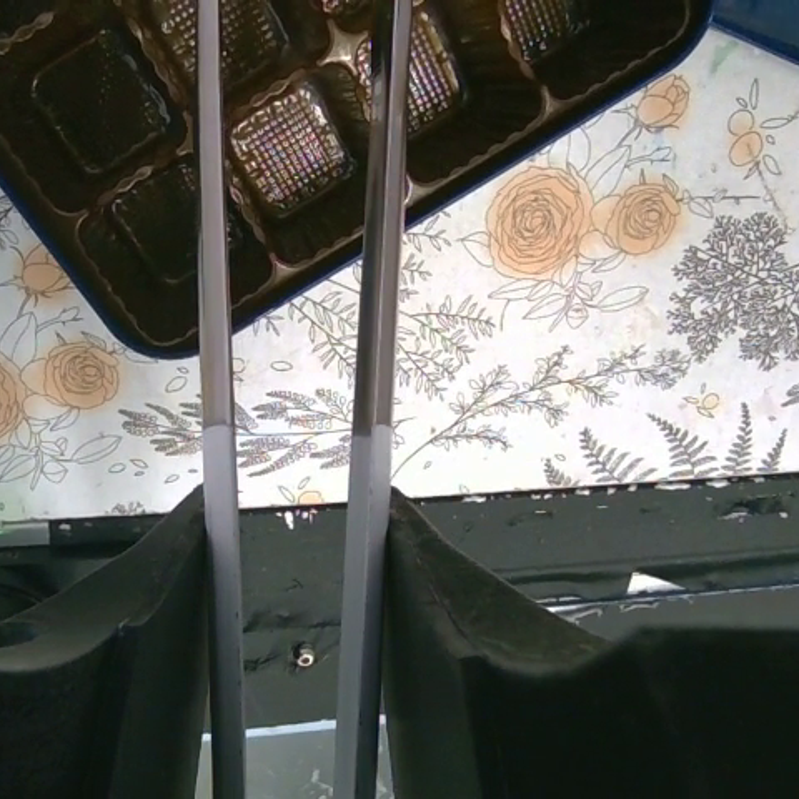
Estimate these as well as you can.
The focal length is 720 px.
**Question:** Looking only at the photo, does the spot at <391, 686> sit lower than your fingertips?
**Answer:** Yes.

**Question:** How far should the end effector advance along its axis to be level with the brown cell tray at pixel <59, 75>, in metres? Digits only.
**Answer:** 0.099

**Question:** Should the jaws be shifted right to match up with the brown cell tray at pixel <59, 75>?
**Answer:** No.

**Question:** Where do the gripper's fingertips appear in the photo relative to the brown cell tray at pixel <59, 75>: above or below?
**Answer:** Below.

